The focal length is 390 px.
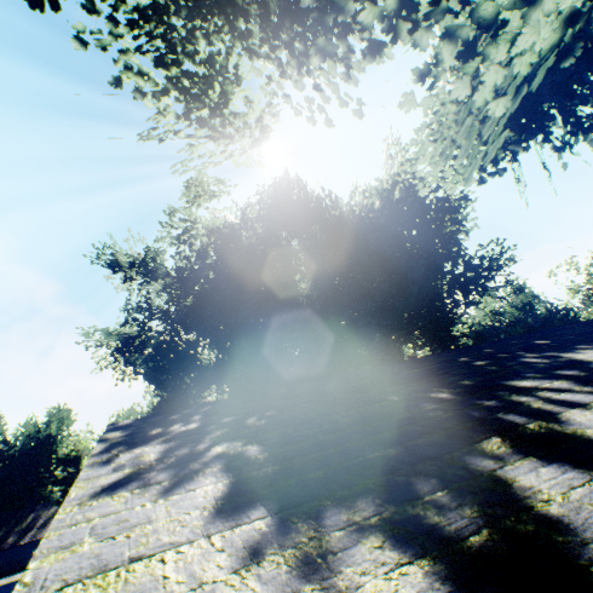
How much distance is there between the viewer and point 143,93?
8.77m

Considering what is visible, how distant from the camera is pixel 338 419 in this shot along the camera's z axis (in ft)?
12.1

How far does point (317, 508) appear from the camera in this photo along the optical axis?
1.82 metres

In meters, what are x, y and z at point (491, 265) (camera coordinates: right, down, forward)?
(10.25, -1.61, 20.48)

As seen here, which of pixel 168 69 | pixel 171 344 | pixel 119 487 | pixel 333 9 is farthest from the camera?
pixel 171 344

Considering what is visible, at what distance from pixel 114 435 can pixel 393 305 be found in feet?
70.8

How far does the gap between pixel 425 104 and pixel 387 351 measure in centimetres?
2086

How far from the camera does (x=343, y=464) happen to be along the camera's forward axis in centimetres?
239

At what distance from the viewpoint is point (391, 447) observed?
2.57 meters

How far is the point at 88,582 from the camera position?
59.2 inches

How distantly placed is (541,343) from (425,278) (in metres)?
15.0

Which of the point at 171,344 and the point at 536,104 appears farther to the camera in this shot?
the point at 171,344

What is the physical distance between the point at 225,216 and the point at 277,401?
1997cm

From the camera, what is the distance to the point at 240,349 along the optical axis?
2180cm

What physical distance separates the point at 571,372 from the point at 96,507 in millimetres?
4462

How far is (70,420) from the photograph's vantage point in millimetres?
64293

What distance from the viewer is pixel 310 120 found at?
1104 centimetres

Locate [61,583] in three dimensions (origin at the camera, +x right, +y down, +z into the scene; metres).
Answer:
(-0.95, 1.16, 1.53)

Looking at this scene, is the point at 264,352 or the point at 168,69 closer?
the point at 168,69

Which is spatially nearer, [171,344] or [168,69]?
[168,69]

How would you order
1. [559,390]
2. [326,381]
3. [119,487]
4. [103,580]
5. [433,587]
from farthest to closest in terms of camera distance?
1. [326,381]
2. [559,390]
3. [119,487]
4. [103,580]
5. [433,587]

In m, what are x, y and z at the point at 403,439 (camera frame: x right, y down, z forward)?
(0.74, 1.00, 2.68)

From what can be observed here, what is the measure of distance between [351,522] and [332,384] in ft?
16.1
